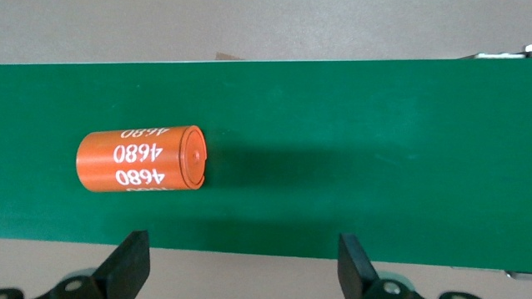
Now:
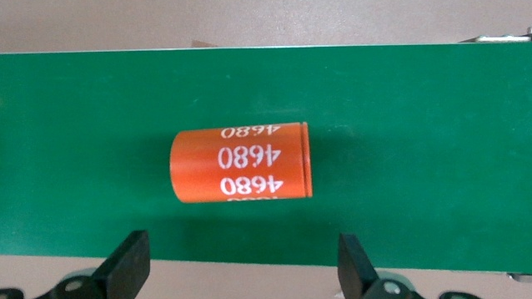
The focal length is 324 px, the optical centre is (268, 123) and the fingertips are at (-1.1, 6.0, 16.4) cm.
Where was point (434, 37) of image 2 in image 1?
[439, 52]
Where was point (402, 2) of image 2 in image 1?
[409, 21]
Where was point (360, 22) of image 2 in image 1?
[371, 38]
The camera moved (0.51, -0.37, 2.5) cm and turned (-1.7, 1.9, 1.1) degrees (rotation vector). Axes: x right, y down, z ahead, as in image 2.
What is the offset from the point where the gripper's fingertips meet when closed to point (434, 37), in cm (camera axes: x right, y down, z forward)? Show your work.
In image 1: (439, 52)
Lens distortion: small
Corrected for the turn = (439, 52) rotated by (1.7, -1.9, -1.1) degrees = (425, 40)
Shift in x = 425 - 434 = -9 px, too small to triangulate
Depth ≈ 26.4 cm
Right of the camera ≈ 13.7 cm
Down from the camera ≈ -7.1 cm
Offset = (right, down, depth) - fingertips = (13.7, -7.1, 26.4) - (-1.1, 6.0, 16.4) = (14.8, -13.1, 10.0) cm
Is that point where the fingertips would close? no
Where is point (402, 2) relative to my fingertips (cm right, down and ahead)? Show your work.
In image 1: (409, 21)
Lens distortion: small
Corrected for the turn = (409, 21) rotated by (1.7, -1.9, -1.1) degrees = (396, 9)
Shift in y = 9 - 2 = 7 px, too small to triangulate
Depth ≈ 26.3 cm
Right of the camera = (x - centre x) * depth / focal length = (402 - 268) * 26.3 / 324 = 10.9 cm
Down from the camera = (y - centre y) * depth / focal length = (2 - 123) * 26.3 / 324 = -9.8 cm
Offset = (right, down, depth) - fingertips = (10.9, -9.8, 26.3) - (-1.1, 6.0, 16.4) = (12.0, -15.8, 9.9) cm
Is that point where the fingertips would close? no
